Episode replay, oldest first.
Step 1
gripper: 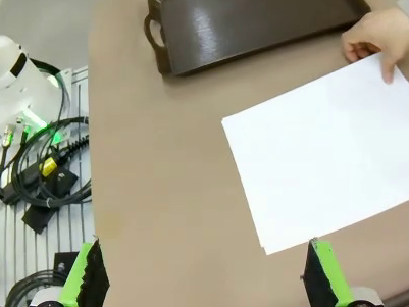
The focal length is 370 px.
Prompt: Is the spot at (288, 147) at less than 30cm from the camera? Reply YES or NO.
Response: NO

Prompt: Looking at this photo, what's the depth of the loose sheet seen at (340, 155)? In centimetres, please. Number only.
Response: 48.2

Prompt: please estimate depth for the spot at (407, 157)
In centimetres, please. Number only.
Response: 45.2

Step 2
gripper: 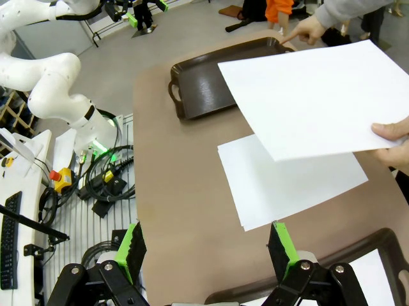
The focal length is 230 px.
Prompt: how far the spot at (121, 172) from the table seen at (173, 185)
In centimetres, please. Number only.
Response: 32.9

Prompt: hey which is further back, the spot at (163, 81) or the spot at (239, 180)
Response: spot at (163, 81)

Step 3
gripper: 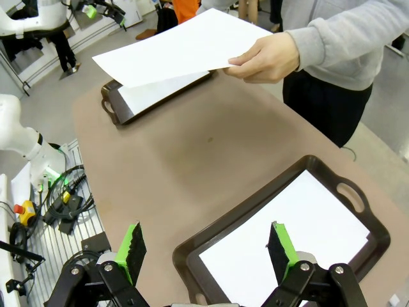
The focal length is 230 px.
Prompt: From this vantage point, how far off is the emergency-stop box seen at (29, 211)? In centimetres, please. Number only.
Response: 70.9

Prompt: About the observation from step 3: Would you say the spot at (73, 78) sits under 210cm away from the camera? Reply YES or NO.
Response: NO

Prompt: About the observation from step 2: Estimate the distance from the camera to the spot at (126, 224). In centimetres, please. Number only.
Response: 67.1

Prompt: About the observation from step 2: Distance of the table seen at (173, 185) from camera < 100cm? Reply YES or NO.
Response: YES

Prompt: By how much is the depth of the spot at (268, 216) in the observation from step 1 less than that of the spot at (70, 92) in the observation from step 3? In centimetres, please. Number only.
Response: 216.2

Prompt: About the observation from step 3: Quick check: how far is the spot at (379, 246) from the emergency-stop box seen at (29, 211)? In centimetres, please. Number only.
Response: 112.2

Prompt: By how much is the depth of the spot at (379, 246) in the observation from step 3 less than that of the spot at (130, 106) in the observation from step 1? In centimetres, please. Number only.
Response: 26.7

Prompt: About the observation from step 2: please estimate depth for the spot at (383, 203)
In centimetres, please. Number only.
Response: 37.8

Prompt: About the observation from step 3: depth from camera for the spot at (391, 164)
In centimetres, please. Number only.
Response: 125.5

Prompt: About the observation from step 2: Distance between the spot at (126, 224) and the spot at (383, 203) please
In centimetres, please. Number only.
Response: 69.9

